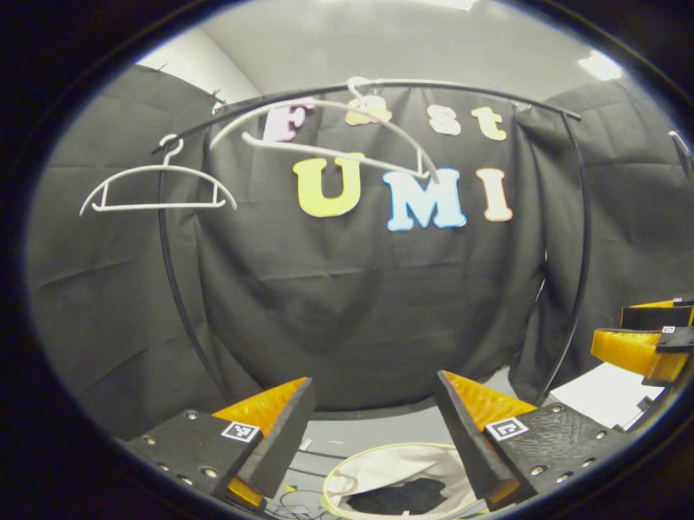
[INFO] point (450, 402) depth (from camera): 10.5cm
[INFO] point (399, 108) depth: 94.5cm
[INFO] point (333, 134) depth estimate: 98.9cm
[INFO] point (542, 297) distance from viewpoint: 86.1cm
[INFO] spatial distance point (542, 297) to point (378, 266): 88.0cm
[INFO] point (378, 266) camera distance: 89.8cm
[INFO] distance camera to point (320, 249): 92.6cm
